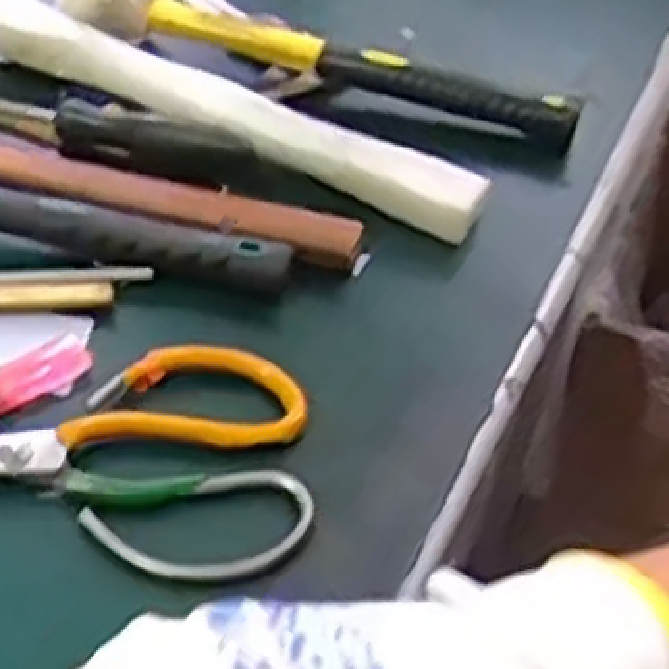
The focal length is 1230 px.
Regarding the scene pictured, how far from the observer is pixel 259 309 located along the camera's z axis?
0.56 metres

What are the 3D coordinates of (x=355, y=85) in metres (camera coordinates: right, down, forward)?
(0.011, -0.135, 0.675)

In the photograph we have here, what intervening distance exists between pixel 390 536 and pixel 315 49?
294 mm

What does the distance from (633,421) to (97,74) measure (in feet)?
1.82

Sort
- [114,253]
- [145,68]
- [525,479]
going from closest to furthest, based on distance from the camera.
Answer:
[114,253] → [145,68] → [525,479]

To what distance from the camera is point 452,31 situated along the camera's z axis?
2.726ft

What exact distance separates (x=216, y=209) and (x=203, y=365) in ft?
0.31

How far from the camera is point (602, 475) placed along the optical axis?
1028mm

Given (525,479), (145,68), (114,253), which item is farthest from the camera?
(525,479)

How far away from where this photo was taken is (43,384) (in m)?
0.52

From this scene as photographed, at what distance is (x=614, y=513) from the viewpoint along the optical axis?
1.03m

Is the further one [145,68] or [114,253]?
[145,68]

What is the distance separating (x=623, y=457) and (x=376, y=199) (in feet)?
1.61

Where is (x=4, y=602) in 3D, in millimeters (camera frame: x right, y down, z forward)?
(-122, 100, 446)

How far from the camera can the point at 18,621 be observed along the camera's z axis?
0.44 m

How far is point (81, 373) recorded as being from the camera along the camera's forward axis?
1.699 feet

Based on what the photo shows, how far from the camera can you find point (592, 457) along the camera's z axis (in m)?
1.03

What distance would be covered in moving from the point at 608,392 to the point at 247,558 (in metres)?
0.60

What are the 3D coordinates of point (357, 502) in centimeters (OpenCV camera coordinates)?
(0.9, 6.8, 49.9)

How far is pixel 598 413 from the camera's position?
101.7 centimetres

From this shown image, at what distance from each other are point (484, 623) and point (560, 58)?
580 millimetres

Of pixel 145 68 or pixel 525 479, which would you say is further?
pixel 525 479
